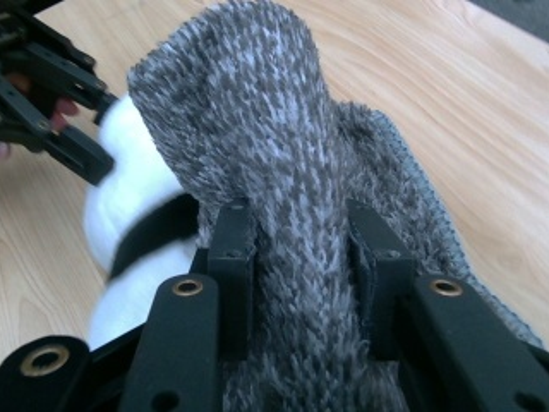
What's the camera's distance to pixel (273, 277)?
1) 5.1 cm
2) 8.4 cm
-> 2
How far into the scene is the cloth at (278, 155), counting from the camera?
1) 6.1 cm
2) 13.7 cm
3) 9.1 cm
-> 3
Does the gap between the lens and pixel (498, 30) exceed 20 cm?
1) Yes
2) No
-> 1
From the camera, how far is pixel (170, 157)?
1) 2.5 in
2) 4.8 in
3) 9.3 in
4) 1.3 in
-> 2
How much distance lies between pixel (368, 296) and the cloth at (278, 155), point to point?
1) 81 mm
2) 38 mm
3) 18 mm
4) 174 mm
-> 2
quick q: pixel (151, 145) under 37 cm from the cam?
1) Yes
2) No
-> 1
